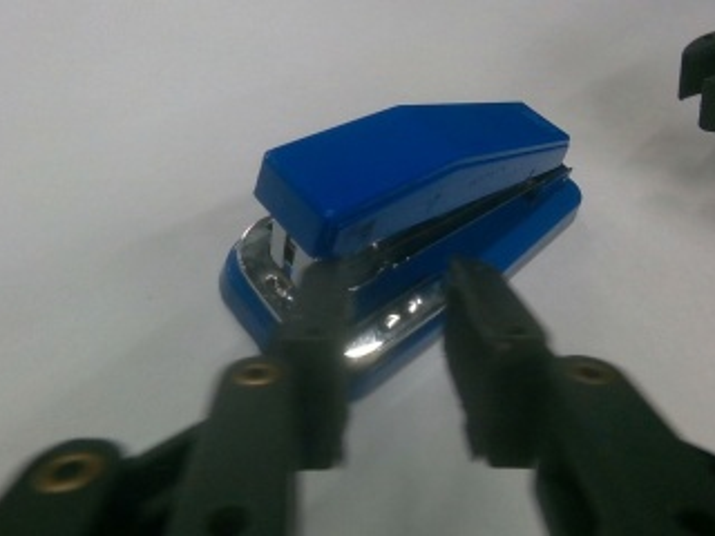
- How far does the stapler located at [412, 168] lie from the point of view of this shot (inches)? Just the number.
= 3.6
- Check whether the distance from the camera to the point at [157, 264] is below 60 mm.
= No.
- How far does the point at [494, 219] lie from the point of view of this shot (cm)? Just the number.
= 16.2
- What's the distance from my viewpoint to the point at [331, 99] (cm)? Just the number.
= 21.0
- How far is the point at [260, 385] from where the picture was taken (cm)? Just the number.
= 6.7
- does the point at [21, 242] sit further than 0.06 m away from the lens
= Yes.
